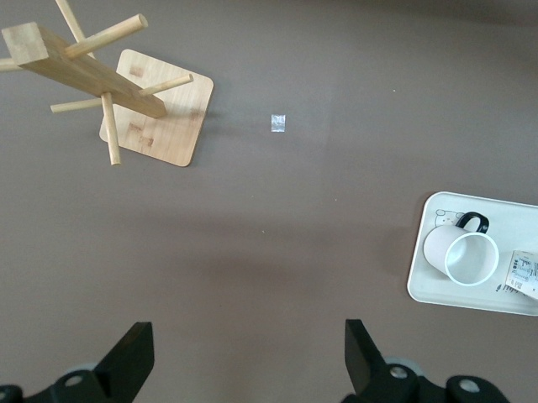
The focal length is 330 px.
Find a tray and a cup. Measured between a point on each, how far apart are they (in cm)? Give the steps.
Tray: pixel (513, 220), depth ≈ 62.3 cm
Cup: pixel (462, 253), depth ≈ 62.5 cm
Difference in the image plane ≈ 11.7 cm
Depth difference = 62.5 - 62.3 = 0.2 cm
Total distance = √(difference in the image plane² + depth difference²) = √(11.7² + 0.2²) = 11.7 cm
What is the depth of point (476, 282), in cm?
54.7
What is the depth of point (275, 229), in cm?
60.1
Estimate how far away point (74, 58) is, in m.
0.260
